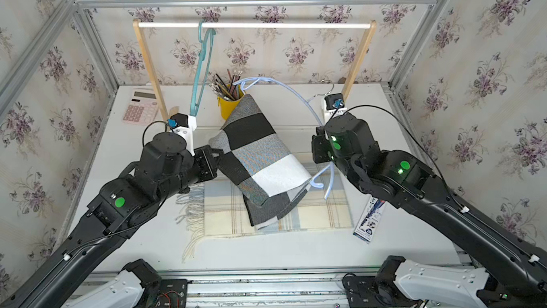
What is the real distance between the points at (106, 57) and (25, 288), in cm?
90.1
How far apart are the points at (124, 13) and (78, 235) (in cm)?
81.7
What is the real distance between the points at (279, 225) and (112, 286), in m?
0.448
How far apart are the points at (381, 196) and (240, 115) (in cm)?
38.6
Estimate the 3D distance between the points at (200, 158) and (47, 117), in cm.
59.1
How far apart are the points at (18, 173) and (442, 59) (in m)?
1.338
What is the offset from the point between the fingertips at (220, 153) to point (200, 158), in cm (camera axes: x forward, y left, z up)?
-10.3, 3.2, 0.5
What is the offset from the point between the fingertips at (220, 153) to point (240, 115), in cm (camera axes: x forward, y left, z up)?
7.4, -4.4, 8.8
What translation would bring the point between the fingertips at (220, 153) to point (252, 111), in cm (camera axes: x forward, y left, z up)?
8.6, -7.7, 9.9
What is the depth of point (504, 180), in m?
0.777
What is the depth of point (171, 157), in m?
0.478
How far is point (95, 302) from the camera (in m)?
0.542
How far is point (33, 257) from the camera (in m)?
0.791
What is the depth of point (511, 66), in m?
0.761
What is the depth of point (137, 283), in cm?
62.8
